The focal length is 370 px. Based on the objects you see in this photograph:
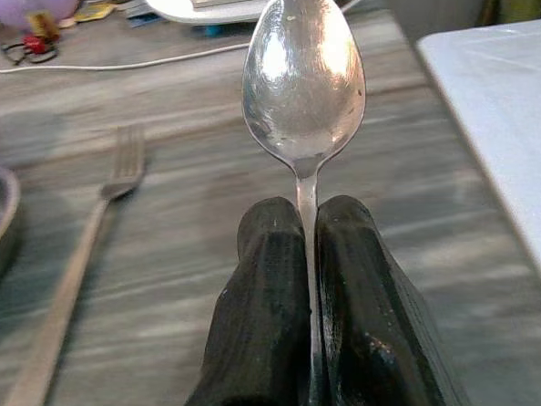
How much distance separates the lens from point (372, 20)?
340 millimetres

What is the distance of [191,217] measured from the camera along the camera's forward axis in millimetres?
194

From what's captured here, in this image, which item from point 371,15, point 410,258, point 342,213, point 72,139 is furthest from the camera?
point 371,15

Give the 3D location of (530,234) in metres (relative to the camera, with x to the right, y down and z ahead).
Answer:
(0.111, 0.013, 0.155)

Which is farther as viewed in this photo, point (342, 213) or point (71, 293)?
point (71, 293)

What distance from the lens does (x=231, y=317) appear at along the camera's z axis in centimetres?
6.3

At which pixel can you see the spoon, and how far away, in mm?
(302,70), 114 mm

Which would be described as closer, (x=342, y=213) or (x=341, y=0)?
(x=342, y=213)

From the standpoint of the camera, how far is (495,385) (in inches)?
4.62

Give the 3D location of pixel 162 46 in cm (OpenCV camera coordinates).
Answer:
(-11.6, -16.8, 39.1)

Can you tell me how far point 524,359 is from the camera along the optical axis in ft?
0.397

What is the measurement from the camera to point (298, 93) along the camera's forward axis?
11.5 cm

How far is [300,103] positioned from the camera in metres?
0.116

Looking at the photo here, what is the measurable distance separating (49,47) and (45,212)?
0.330 metres

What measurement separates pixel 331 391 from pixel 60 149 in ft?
0.877

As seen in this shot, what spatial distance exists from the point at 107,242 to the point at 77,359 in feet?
0.197

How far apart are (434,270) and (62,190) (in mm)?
214

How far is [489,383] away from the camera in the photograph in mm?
118
